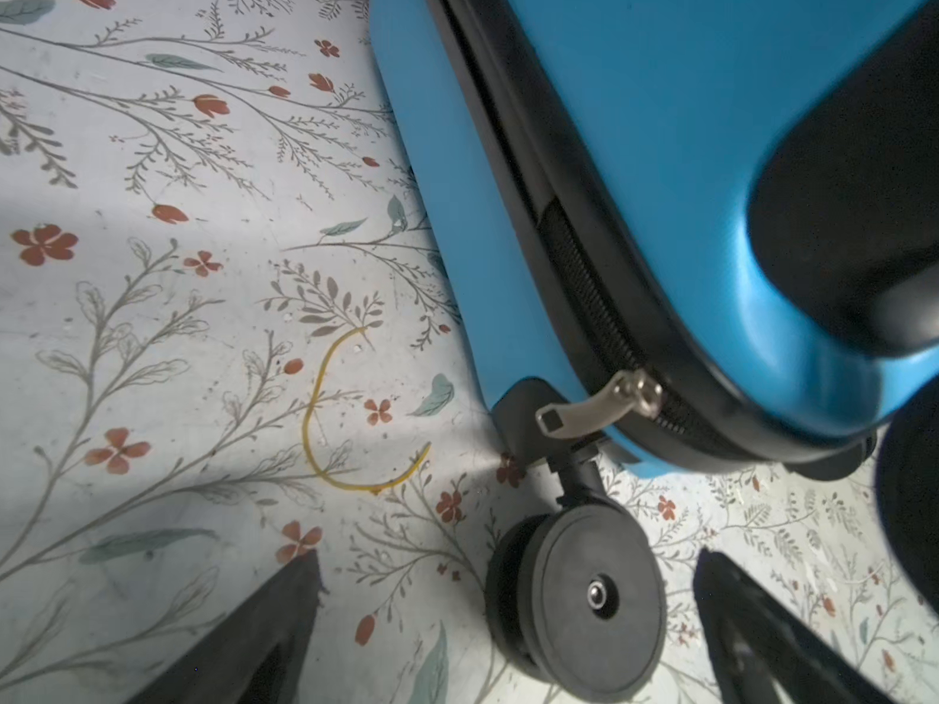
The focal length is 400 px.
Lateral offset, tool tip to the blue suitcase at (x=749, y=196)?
Measured left/right from the fingertips, the blue suitcase at (x=749, y=196) sits 2.1 in to the right.

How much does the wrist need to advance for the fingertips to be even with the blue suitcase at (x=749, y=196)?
Moving straight along its axis, the tool tip reaches the level of the blue suitcase at (x=749, y=196) after 1.2 in.

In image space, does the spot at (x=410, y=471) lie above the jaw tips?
Yes.

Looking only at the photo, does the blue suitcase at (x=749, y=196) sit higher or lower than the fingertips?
In the photo, the blue suitcase at (x=749, y=196) appears higher than the fingertips.

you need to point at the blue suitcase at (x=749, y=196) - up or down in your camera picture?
In image space, the end effector points at the blue suitcase at (x=749, y=196) after moving up.

